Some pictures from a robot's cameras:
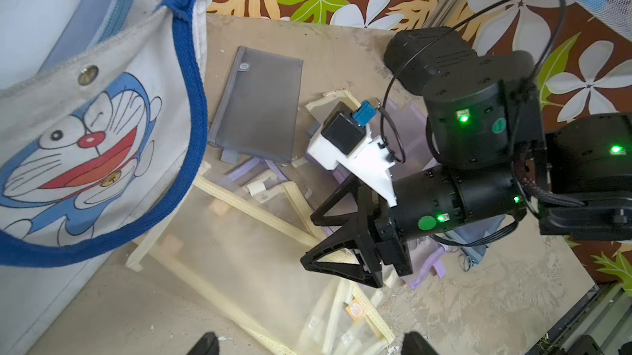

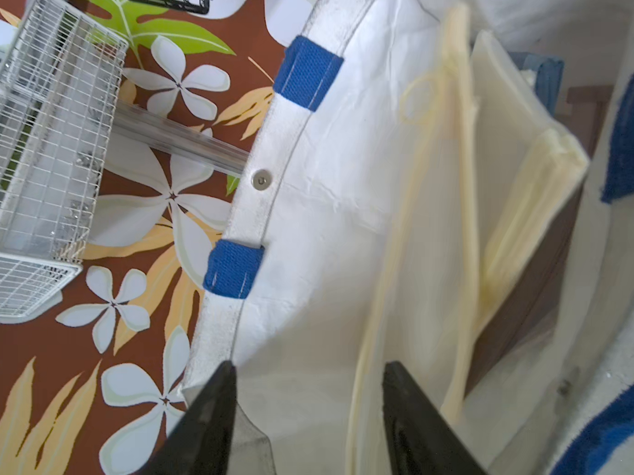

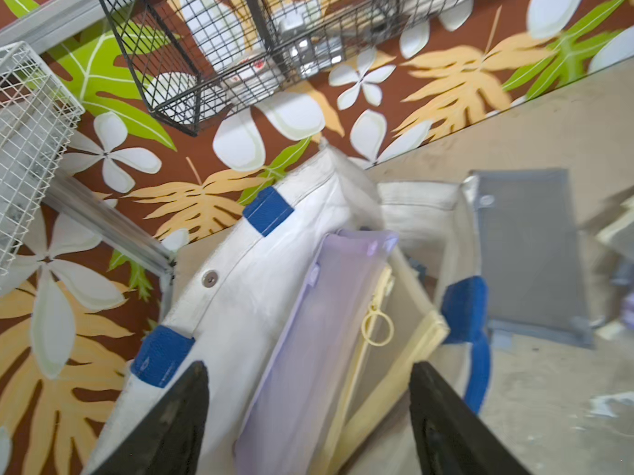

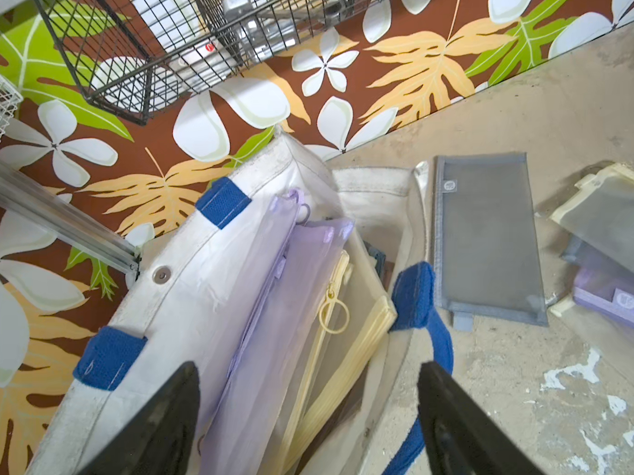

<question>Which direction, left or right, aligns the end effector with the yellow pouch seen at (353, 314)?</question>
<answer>right</answer>
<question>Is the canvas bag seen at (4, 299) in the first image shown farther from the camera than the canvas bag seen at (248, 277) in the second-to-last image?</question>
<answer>No</answer>
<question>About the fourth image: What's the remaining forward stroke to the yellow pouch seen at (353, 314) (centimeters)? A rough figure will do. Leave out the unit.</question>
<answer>10</answer>
